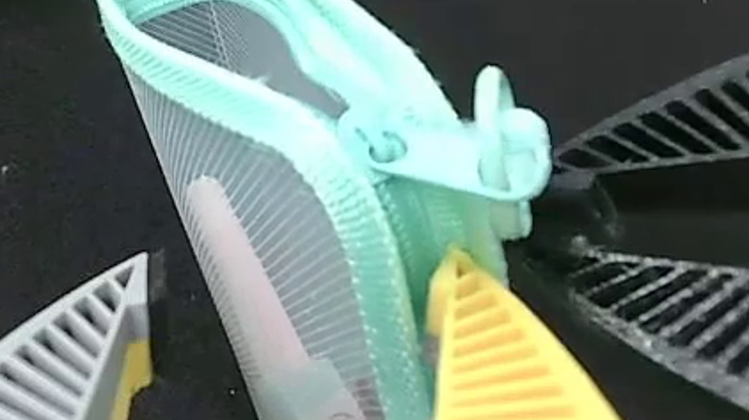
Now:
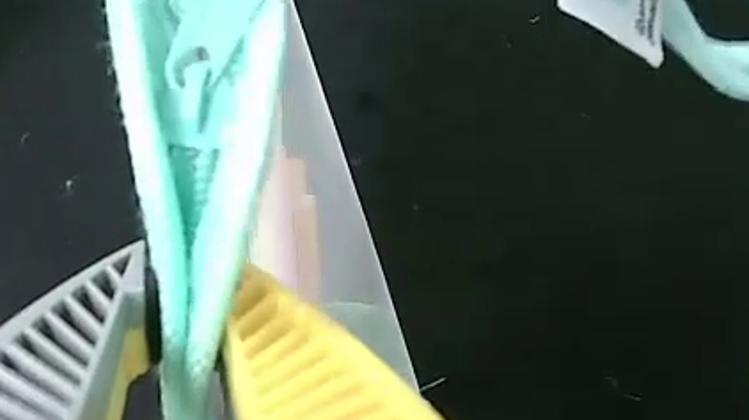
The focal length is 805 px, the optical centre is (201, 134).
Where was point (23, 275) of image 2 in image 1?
out of view
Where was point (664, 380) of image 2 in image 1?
out of view
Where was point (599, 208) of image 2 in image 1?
hidden
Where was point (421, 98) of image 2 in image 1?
hidden
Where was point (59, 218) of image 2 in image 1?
out of view
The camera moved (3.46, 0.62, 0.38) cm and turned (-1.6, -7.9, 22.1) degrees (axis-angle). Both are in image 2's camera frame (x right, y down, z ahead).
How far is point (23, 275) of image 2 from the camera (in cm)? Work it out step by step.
In image 1: out of view, so can't triangulate
Depth ≈ 37.7 cm
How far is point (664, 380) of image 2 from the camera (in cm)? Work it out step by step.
In image 1: out of view, so can't triangulate
Depth ≈ 27.1 cm
